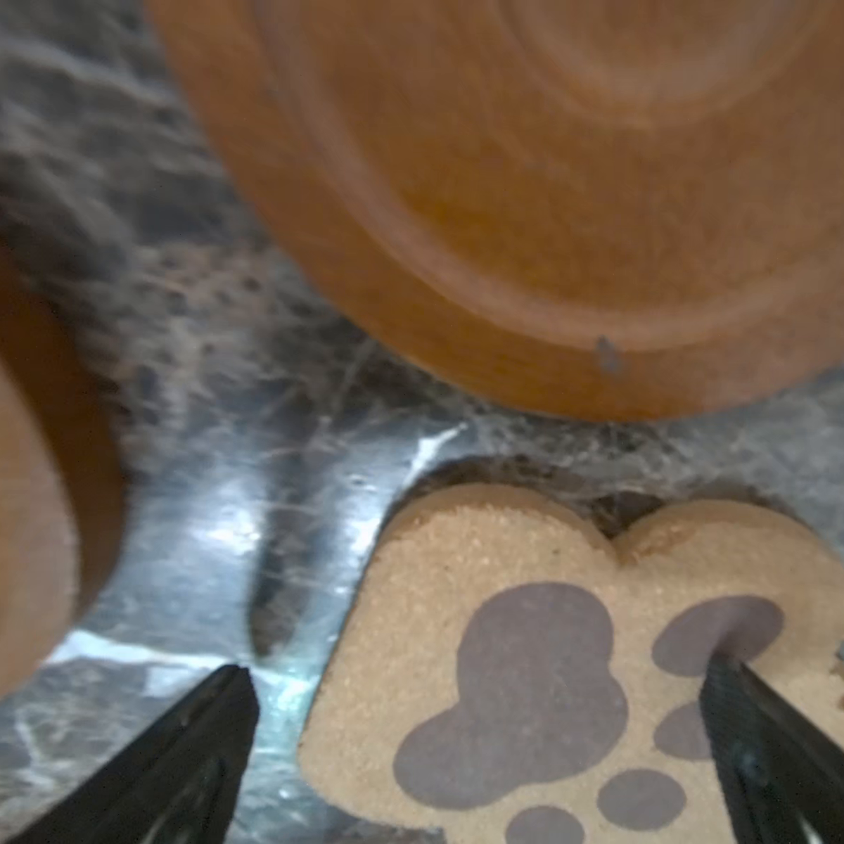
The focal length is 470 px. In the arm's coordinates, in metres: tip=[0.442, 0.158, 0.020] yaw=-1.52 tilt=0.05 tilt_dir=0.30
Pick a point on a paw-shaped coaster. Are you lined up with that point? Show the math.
Paw-shaped coaster: at (506, 719)
Spot straight below the gripper: (474, 682)
Error right in the image ≈ 0.007 m
Error up in the image ≈ -0.011 m
Image right, in the arm's axes = (cos(yaw), sin(yaw)) = (cos(-1.52), sin(-1.52)) = (0.051, -0.999)
Image up, in the arm's axes = (-sin(yaw), cos(yaw)) = (0.999, 0.051)
Move = error right × image right + error up × image up = 0.007 × (0.051, -0.999) + (-0.011) × (0.999, 0.051) = (-0.011, -0.008) m
New position = tip + move = (0.442, 0.158) + (-0.011, -0.008) = (0.431, 0.150) m
Length of the move = √((-0.011)² + (-0.008)²) = 0.014 m
Lined up (within 0.02 m)? 0.014 < 0.02, so yes
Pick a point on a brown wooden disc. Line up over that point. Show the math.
Brown wooden disc: at (623, 206)
Spot straight below the gripper: (474, 682)
Error right in the image ≈ 0.019 m
Error up in the image ≈ 0.083 m
Image right, in the arm's axes = (cos(yaw), sin(yaw)) = (cos(-1.52), sin(-1.52)) = (0.051, -0.999)
Image up, in the arm's axes = (-sin(yaw), cos(yaw)) = (0.999, 0.051)
Move = error right × image right + error up × image up = 0.019 × (0.051, -0.999) + 0.083 × (0.999, 0.051) = (0.084, -0.015) m
New position = tip + move = (0.442, 0.158) + (0.084, -0.015) = (0.526, 0.143) m
Length of the move = √(0.084² + (-0.015)²) = 0.085 m
Lined up before moving (within 0.02 m)? 0.085 ≥ 0.02, so no
